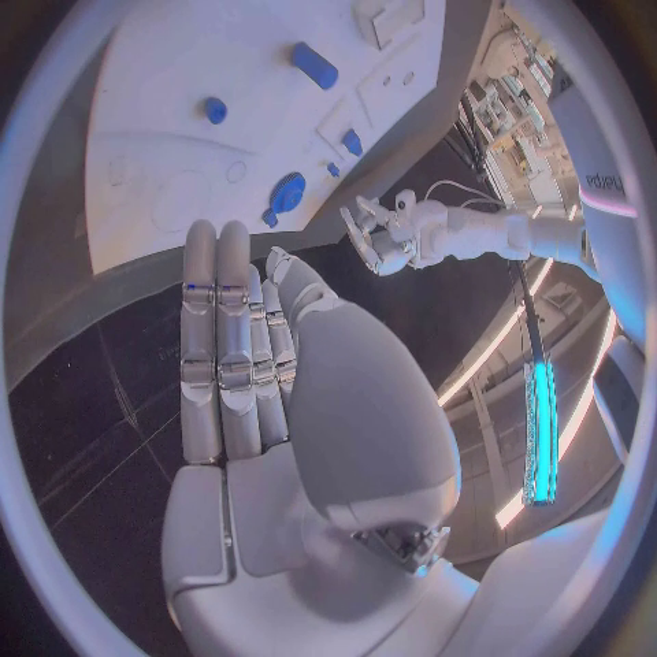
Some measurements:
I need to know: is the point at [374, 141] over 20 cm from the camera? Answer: yes
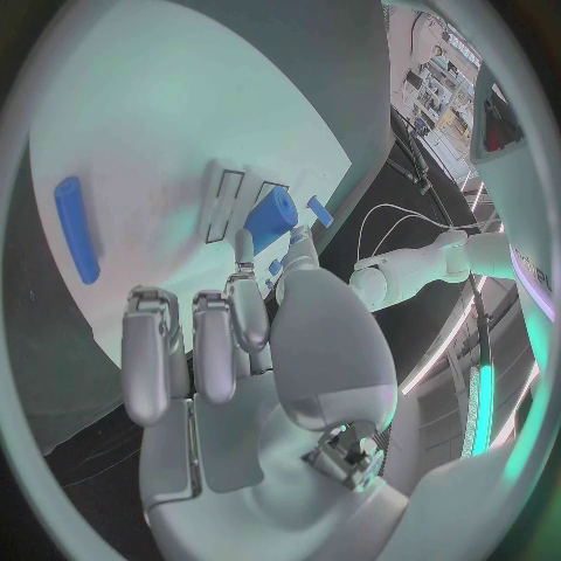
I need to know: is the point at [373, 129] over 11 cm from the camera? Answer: yes
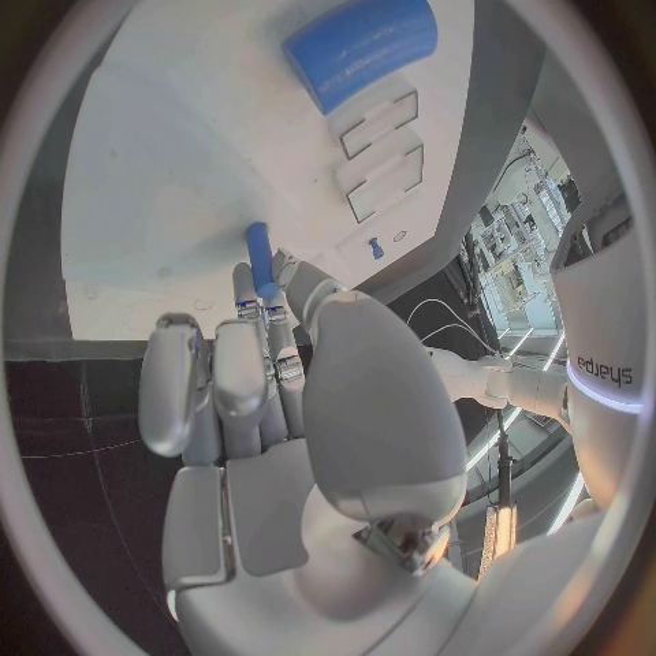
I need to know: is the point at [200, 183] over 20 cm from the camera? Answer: no
